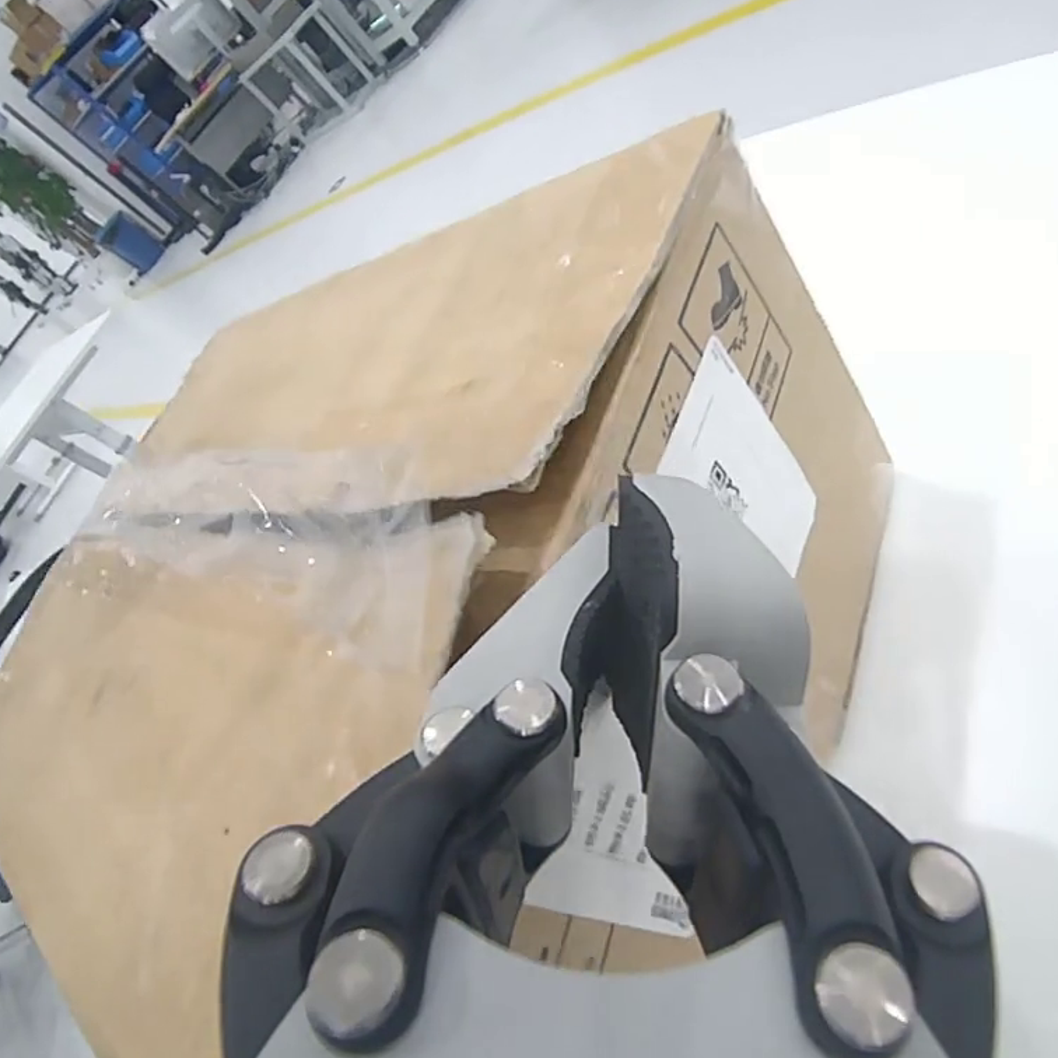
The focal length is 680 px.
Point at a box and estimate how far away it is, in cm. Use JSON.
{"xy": [547, 372], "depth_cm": 14.2}
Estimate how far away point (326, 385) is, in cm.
20.7
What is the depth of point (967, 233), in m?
0.314
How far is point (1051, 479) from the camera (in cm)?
23.8
